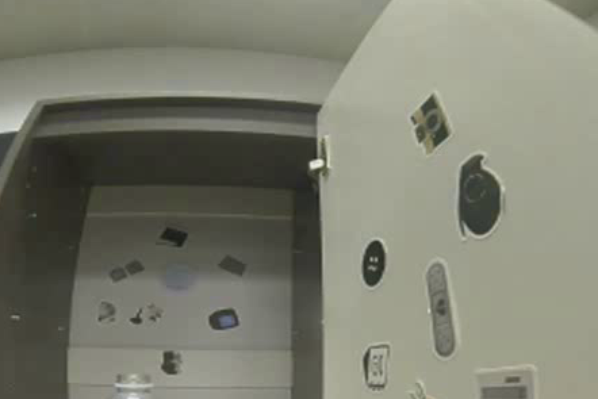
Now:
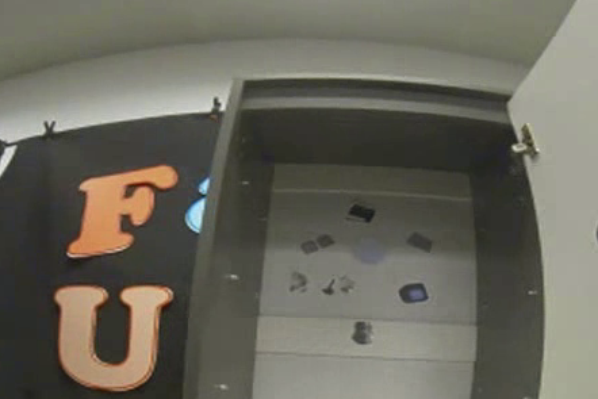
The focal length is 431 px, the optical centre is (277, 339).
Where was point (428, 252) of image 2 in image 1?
[240, 276]
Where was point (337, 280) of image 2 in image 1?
[145, 308]
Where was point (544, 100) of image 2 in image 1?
[340, 108]
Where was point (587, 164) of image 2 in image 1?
[365, 182]
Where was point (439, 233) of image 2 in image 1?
[252, 255]
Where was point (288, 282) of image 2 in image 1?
[97, 311]
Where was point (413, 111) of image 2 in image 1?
[209, 133]
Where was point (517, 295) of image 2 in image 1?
[313, 323]
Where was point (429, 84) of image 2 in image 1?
[232, 103]
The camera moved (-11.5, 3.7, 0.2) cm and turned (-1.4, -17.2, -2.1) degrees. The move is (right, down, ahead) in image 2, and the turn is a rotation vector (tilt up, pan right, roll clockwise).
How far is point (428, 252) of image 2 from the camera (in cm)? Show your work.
In image 1: (240, 276)
Lens distortion: too large to triangulate
Depth by eye: about 77.1 cm
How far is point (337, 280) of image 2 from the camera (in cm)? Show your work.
In image 1: (145, 308)
Lens distortion: too large to triangulate
Depth by eye: about 78.1 cm
